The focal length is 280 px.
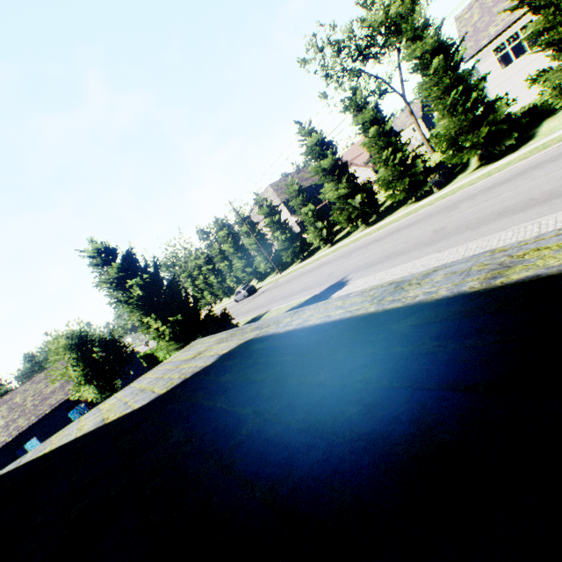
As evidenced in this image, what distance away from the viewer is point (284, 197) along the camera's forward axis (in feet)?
146

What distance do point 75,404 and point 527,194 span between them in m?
50.1

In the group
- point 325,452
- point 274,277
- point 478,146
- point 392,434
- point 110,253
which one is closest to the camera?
point 392,434

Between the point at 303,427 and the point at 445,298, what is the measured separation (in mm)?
1586

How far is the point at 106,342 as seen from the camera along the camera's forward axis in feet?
64.5

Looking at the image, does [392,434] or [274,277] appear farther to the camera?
[274,277]

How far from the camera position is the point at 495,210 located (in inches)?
470

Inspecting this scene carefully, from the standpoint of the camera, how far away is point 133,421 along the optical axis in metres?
3.31

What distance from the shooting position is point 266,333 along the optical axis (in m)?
4.77

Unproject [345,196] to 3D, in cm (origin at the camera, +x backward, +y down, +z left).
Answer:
(-2733, -824, -628)

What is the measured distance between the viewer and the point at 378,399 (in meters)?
1.35

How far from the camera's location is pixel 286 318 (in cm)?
531

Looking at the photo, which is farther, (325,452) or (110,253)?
(110,253)

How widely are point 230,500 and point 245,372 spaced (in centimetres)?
182

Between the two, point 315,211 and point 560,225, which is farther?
point 315,211

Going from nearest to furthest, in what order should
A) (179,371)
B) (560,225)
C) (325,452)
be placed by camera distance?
1. (325,452)
2. (179,371)
3. (560,225)

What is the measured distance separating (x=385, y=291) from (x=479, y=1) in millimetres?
37441

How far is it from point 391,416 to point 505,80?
3452 cm

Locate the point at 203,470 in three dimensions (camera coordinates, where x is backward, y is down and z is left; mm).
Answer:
(-1502, 1011, 415)

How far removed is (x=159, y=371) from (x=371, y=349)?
256 inches

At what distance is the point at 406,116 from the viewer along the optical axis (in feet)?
256

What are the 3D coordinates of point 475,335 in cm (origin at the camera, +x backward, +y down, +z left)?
(-150, 29, -104)

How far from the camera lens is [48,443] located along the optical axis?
4.66m
